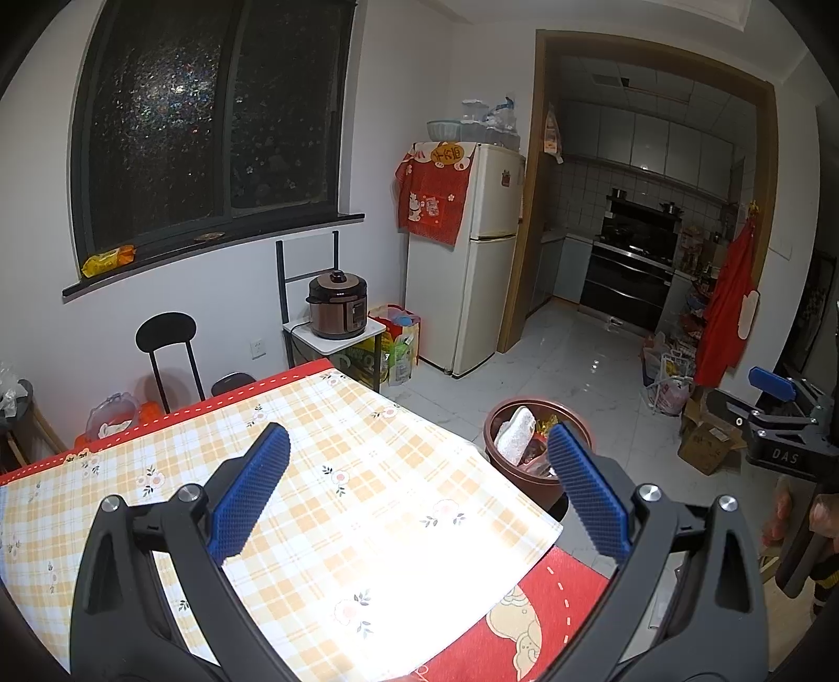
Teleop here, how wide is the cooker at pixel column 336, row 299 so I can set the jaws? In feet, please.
Approx. 0.9 ft

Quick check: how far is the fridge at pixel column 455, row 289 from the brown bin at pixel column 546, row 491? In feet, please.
Approx. 4.4 ft

